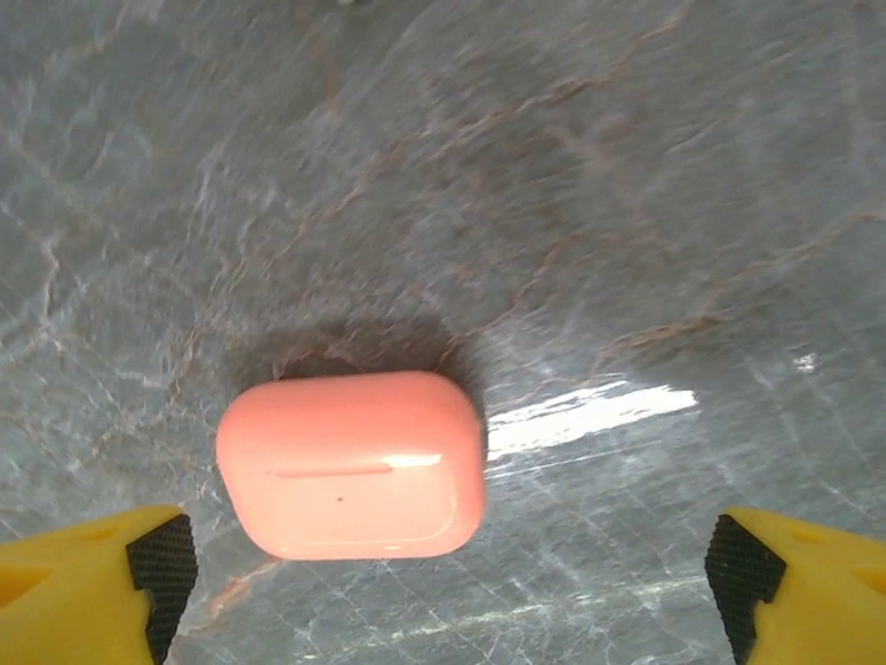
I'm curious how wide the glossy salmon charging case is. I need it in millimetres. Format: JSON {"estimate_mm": 58}
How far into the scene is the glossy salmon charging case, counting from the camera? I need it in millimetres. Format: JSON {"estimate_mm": 113}
